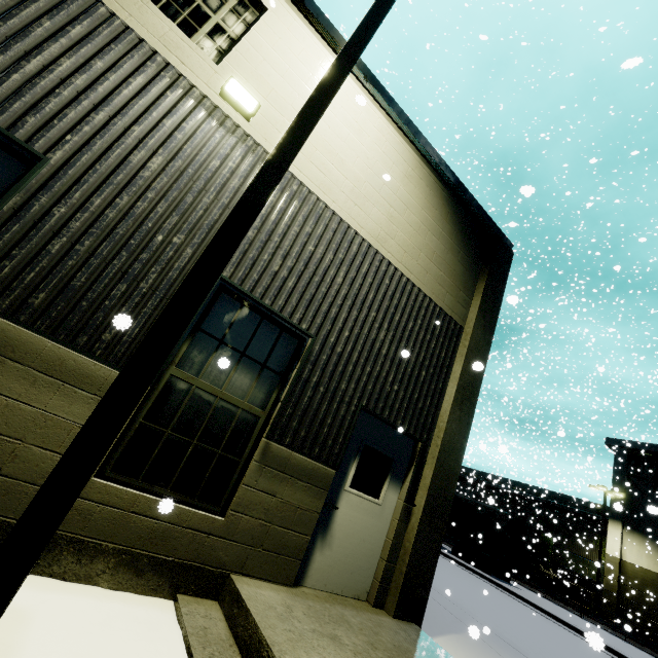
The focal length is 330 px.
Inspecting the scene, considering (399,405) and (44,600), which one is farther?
(399,405)

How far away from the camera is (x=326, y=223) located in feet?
16.8

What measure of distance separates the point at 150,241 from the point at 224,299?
3.49ft

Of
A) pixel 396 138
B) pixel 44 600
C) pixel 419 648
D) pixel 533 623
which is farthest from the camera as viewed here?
pixel 533 623

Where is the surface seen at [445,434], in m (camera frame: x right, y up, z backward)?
(2.07, -1.87, -5.82)

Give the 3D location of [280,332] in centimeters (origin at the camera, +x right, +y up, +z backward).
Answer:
(-69, -5, -467)

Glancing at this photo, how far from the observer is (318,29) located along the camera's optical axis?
540 cm

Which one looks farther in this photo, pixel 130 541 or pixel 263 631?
pixel 130 541

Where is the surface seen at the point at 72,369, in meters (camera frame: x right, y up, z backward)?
(-2.54, -0.40, -3.26)

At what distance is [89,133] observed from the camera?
354 centimetres

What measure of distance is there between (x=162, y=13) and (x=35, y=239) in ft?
10.7

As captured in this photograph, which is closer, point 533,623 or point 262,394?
point 262,394

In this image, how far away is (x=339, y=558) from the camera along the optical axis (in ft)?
15.8

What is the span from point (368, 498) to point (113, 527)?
341 centimetres

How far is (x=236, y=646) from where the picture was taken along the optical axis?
314cm

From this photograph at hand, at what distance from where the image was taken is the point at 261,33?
15.9 ft

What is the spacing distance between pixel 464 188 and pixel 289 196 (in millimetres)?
4210

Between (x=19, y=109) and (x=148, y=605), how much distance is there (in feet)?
16.6

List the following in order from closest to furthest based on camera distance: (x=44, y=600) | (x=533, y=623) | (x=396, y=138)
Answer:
(x=44, y=600), (x=396, y=138), (x=533, y=623)

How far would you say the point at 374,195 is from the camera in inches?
226

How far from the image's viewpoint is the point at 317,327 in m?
4.84

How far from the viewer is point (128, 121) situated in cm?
376

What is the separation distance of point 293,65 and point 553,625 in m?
21.3
